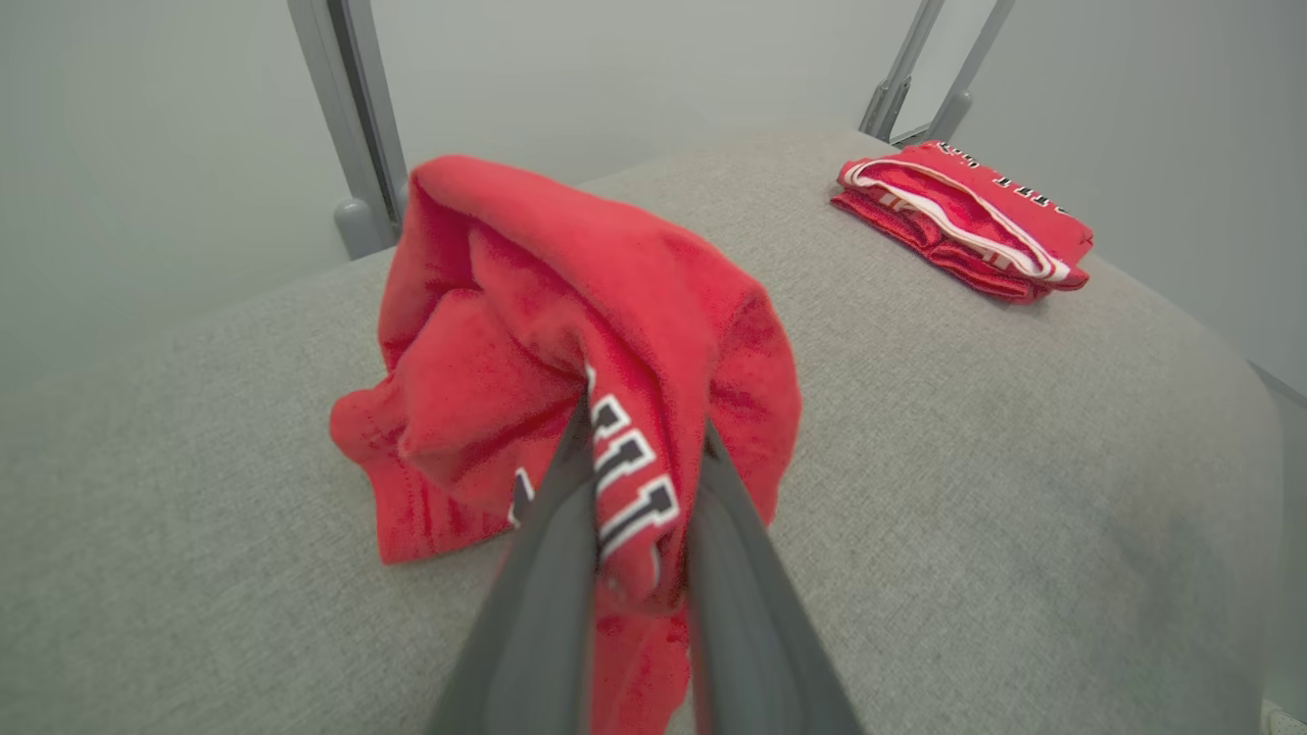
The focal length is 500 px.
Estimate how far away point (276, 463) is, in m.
0.204
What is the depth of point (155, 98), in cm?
37.4
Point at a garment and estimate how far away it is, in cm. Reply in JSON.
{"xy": [977, 223], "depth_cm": 37.3}
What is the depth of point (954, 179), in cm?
40.3
